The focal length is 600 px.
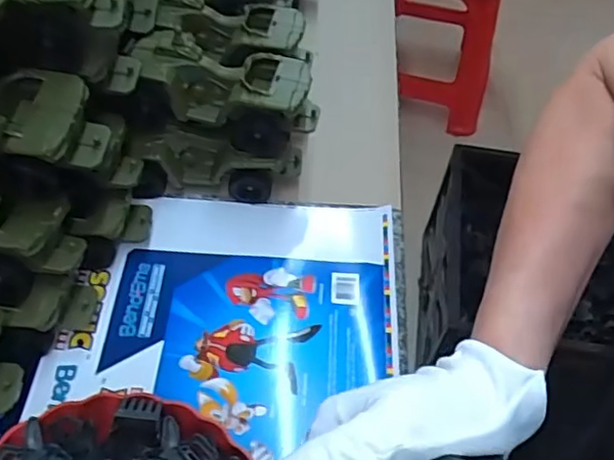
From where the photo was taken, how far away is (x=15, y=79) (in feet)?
1.465

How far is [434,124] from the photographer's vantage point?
5.332ft

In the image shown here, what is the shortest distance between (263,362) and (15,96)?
300 mm

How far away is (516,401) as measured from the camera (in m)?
0.250

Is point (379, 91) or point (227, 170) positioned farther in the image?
point (379, 91)

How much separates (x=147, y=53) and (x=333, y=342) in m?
0.321

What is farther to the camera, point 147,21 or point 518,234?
point 147,21

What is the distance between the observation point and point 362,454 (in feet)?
0.750

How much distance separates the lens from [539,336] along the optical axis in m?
0.268

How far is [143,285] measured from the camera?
0.578 m

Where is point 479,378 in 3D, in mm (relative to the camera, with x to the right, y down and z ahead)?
(74, 64, 256)

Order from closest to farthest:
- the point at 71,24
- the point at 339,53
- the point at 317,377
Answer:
the point at 71,24 < the point at 317,377 < the point at 339,53

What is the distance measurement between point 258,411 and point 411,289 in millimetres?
924

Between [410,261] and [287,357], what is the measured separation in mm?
910

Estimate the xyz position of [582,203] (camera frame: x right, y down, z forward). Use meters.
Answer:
(0.141, -0.013, 0.303)

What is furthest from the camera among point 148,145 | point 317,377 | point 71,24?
point 148,145

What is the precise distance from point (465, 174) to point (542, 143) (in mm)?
859

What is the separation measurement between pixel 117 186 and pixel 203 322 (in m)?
0.148

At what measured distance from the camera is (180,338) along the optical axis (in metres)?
0.547

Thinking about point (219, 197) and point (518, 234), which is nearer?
point (518, 234)

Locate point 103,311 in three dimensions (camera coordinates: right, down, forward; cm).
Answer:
(-19.1, 7.7, 56.1)

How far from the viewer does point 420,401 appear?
24.4 centimetres

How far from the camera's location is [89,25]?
1.485 ft
